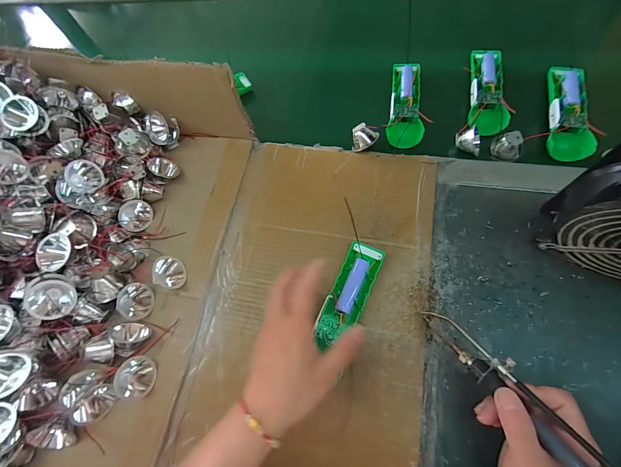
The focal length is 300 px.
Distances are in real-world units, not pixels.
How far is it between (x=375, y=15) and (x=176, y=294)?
68.5 centimetres

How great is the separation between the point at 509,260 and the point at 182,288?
0.40 meters

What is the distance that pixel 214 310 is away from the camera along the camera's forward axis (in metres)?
0.37

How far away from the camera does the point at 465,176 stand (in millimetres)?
389

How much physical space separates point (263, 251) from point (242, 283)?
4.8 centimetres

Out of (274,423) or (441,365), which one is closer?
(274,423)

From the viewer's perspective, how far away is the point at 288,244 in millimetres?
395

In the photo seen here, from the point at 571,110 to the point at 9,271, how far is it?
705mm

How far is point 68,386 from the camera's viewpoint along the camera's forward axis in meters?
0.31

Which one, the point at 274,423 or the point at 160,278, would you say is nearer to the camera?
the point at 274,423

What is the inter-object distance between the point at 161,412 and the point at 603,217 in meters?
0.47

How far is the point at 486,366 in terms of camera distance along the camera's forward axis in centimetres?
27.0

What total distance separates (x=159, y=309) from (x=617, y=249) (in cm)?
48.8

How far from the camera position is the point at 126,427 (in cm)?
31.7

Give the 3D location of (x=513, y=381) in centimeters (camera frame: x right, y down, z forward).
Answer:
(17.2, 12.5, 25.3)

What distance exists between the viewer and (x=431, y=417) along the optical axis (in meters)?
0.31

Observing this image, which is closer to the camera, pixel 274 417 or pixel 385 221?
pixel 274 417

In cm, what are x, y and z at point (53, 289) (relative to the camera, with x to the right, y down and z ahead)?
(-29.5, 6.4, 34.2)

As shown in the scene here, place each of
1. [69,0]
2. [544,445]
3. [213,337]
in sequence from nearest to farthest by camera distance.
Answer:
[544,445] < [213,337] < [69,0]

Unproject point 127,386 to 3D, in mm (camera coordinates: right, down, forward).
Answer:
(-204, 170, 333)

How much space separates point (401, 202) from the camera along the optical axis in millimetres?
390

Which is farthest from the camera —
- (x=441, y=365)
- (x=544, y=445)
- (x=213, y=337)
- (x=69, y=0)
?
(x=69, y=0)

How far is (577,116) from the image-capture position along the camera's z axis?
0.36 m
